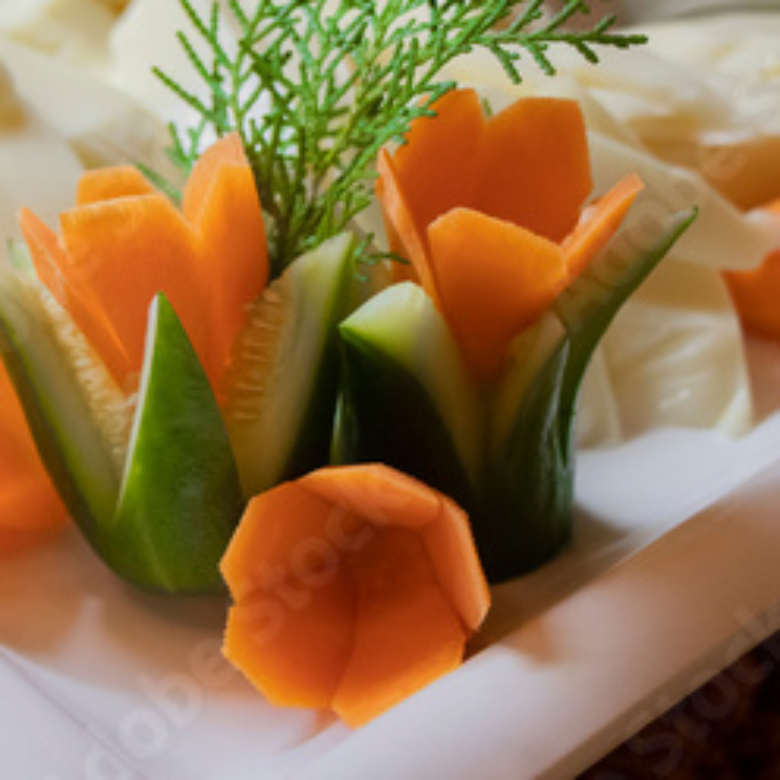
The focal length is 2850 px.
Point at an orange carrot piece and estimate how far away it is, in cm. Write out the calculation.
Location: (495, 215)
Edge pixels: (479, 375), (511, 105)
Apparent size = √((511 - 479)² + (375 - 105)²) = 272 px
Real size ≈ 4.0 cm
Distance from the camera = focal length × real size / apparent size = 2850 × 4.0 / 272 = 41.9 cm
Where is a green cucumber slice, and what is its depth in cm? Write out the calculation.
Location: (555, 410)
Edge pixels: (489, 577), (627, 231)
Apparent size = √((627 - 489)² + (577 - 231)²) = 373 px
Real size ≈ 5.5 cm
Distance from the camera = focal length × real size / apparent size = 2850 × 5.5 / 373 = 42.0 cm
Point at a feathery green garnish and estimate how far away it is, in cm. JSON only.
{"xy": [375, 42], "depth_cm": 41.3}
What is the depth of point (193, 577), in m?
0.429
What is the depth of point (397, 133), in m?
0.409
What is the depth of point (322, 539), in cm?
41.5
